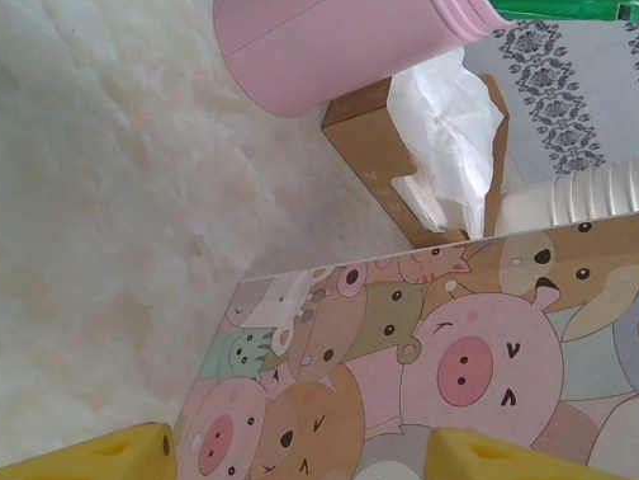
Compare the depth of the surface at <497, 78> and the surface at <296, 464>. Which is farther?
the surface at <497, 78>
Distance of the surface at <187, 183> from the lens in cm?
approximately 28.7 centimeters
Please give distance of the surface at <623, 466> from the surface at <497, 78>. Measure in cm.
approximately 66.0 centimeters
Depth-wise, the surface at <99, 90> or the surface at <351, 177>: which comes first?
the surface at <99, 90>
